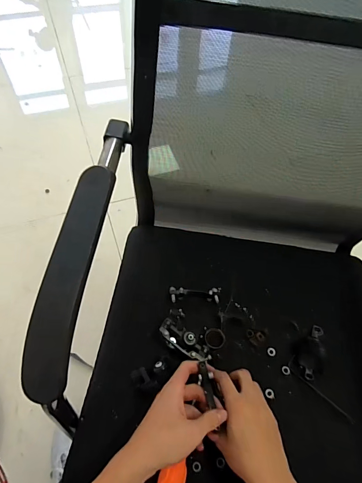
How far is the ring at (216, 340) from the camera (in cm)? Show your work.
Endpoints: (215, 328), (215, 349)
Actual span ≈ 3.4 cm
Apparent span = 349 - 328 = 21 px
Focal length ≈ 320 px
Depth = focal length * actual span / apparent span = 320 * 3.4 / 21 = 51.8 cm
